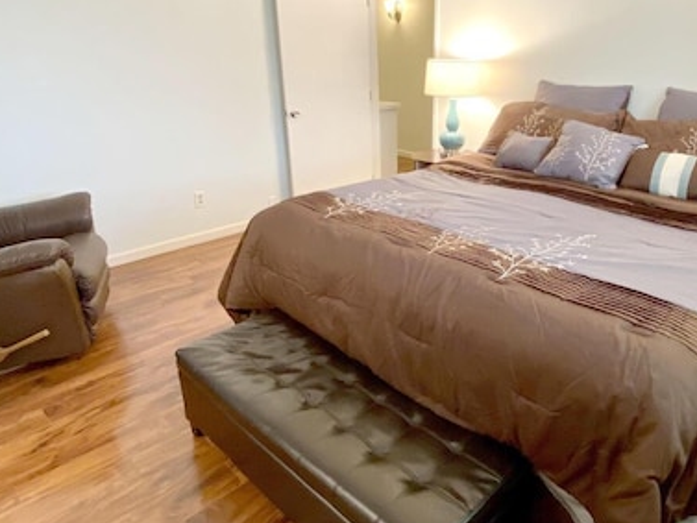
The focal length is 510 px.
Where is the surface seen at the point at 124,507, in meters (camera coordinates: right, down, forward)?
(-0.68, 0.77, 1.79)

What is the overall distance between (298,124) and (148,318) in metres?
1.87

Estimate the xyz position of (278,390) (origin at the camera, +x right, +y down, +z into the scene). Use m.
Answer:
(-0.19, 0.38, 1.61)

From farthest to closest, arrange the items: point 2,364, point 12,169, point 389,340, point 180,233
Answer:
point 180,233
point 12,169
point 2,364
point 389,340

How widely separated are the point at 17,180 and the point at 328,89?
6.94ft

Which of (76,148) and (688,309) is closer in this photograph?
(688,309)

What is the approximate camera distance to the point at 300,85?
3938mm

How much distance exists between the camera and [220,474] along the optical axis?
6.14ft

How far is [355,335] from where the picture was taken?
1.66 metres

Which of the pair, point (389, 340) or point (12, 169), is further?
point (12, 169)

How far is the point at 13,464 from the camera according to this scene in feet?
6.62

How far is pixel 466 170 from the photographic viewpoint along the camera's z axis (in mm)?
2622

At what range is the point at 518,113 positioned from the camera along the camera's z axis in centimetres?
284

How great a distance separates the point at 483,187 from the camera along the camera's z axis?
235cm

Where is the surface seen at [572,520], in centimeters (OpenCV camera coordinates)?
(58, 66, 125)

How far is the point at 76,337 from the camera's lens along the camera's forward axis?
2499 millimetres

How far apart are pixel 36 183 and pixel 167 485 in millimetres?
2193

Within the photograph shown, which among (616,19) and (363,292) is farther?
(616,19)

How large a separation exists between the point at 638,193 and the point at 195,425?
206 cm

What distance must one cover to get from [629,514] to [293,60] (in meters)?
3.63

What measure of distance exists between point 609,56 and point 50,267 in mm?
3042

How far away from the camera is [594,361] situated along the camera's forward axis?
1109 millimetres

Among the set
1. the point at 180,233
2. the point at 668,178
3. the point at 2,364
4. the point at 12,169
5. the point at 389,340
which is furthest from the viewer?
the point at 180,233
